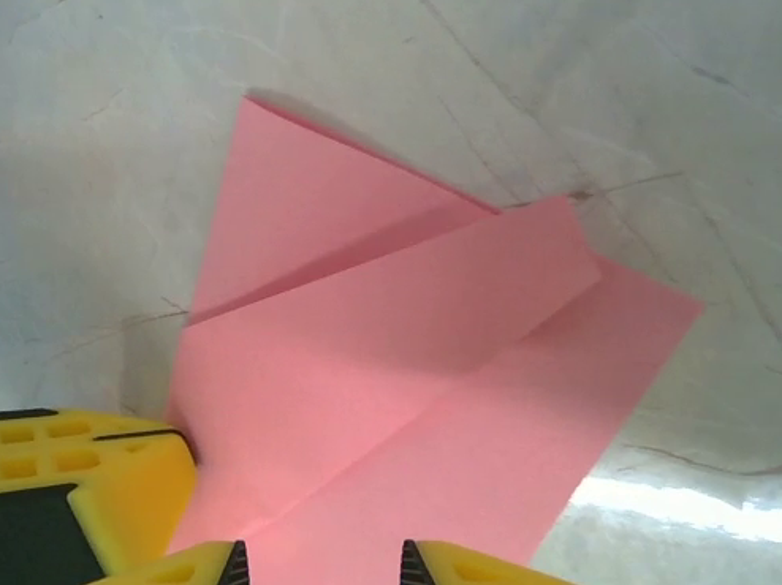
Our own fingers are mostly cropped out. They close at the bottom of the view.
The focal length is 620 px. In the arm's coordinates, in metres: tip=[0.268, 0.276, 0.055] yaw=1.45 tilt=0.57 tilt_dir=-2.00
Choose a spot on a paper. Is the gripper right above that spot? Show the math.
Paper: at (410, 362)
Spot straight below the gripper: (435, 450)
Offset right in the picture: about -0.006 m
Offset up in the picture: about 0.018 m
Picture right, in the arm's axes = (cos(yaw), sin(yaw)) = (cos(1.45), sin(1.45)) = (0.121, 0.993)
Picture up, in the arm's axes = (-sin(yaw), cos(yaw)) = (-0.993, 0.121)
Move = offset right * picture right + offset up * picture up = -0.006 * (0.121, 0.993) + 0.018 * (-0.993, 0.121) = (-0.019, -0.004) m
Target = tip + move = (0.268, 0.276) + (-0.019, -0.004) = (0.249, 0.272) m
Distance to move = sqrt((-0.019)^2 + (-0.004)^2) = 0.019 m
Lined up (within 0.02 m)? 0.019 < 0.02, so yes
